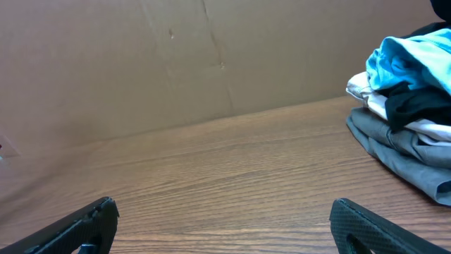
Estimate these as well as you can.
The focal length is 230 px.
The lateral move that lines the hand up with the cloth at (430, 177) is 0.239 m right.
Aligning the TCP with the black garment at (412, 105) requires a shift to the right.
In the gripper's forward direction, the gap from the tips to the cloth at (430, 177) measures 0.144 m.
Counting only the direction the gripper points, the black garment at (412, 105) is ahead of the jaw tips by 0.201 m.
